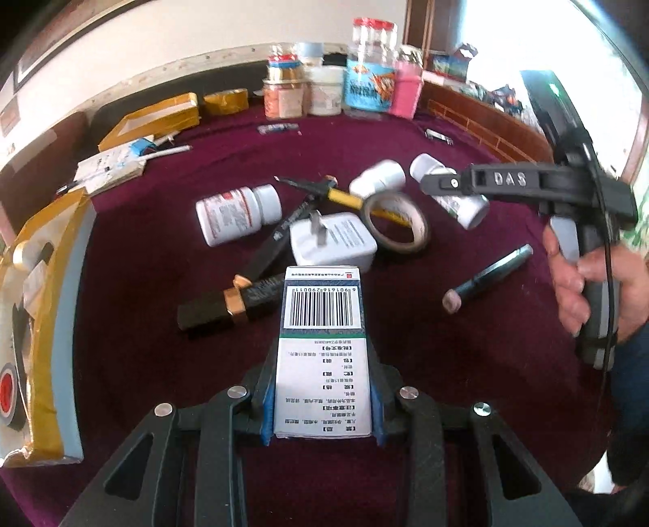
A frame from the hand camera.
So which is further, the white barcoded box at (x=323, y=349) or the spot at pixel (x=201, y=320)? The spot at pixel (x=201, y=320), it's more distant.
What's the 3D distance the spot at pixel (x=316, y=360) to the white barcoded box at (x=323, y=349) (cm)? My estimate is 0.5 centimetres.
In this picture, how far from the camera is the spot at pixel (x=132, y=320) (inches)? It's roughly 5.3 inches from the lens.
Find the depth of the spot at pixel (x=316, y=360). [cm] Close to 9.3 centimetres.
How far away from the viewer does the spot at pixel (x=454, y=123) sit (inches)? It's about 35.4 inches away.
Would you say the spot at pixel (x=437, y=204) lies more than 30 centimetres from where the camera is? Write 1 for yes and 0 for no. 0
